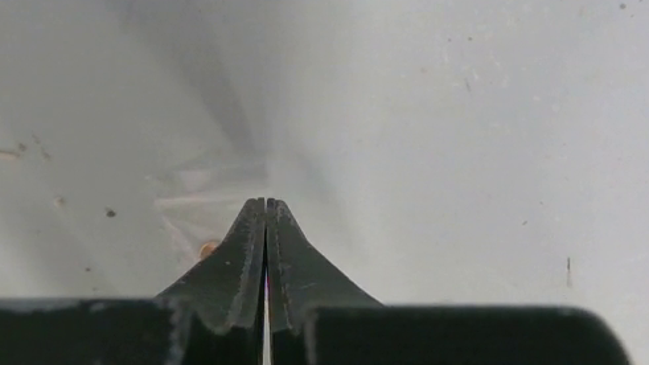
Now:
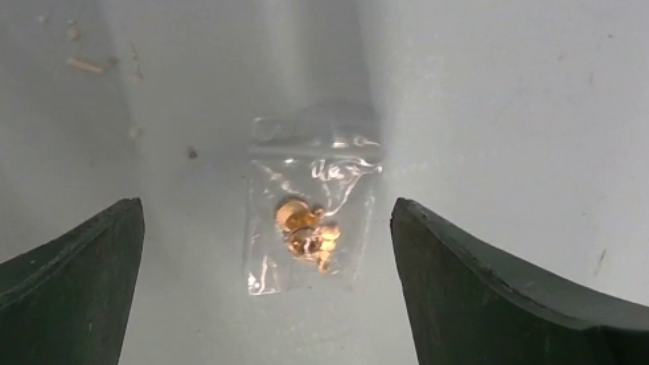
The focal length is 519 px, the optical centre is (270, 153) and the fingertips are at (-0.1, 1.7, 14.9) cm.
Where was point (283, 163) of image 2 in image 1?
[187, 211]
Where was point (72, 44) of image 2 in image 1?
out of view
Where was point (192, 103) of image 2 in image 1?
[95, 171]
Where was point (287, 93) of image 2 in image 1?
[171, 148]
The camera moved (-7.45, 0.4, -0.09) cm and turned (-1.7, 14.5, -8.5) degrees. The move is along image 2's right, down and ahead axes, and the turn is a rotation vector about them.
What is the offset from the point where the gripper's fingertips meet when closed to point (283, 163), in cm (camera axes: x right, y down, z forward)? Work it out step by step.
Match in image 1: (187, 211)
Lens distortion: small
Corrected for the turn = (187, 211) rotated by (1.7, -14.5, 8.5) degrees = (37, 175)
Parallax in x = 37 - 283 = -246 px
Pixels from centre = 37 - 270 = -233 px
Depth = (focal length * move right - pixels from centre * move ahead) / parallax = (519 * (-7.45) - (-233) * (-0.09)) / (-246) = (-3866.55 - 20.97) / (-246) = -3887.52 / (-246) = 15.8 cm
Right of the camera = (x - centre x) * depth / focal length = (283 - 270) * 15.8 / 519 = 0.4 cm
Down from the camera = (y - centre y) * depth / focal length = (163 - 153) * 15.8 / 519 = 0.3 cm
From the fingertips = (right, down, depth) - fingertips = (0.4, 0.3, 15.8) - (-0.1, 1.7, 14.9) = (0.5, -1.4, 0.9) cm
Between the fingers? no
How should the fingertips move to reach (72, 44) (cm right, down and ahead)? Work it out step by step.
Match in image 1: out of view, so can't triangulate
Depth ~ 13.9 cm
Right of the camera = (x - centre x) * depth / focal length = (72 - 270) * 13.9 / 519 = -5.3 cm
Down from the camera = (y - centre y) * depth / focal length = (44 - 153) * 13.9 / 519 = -2.9 cm
From the fingertips = (right, down, depth) - fingertips = (-5.3, -2.9, 13.9) - (-0.1, 1.7, 14.9) = (-5.2, -4.6, -1.0) cm
Between the fingers? no
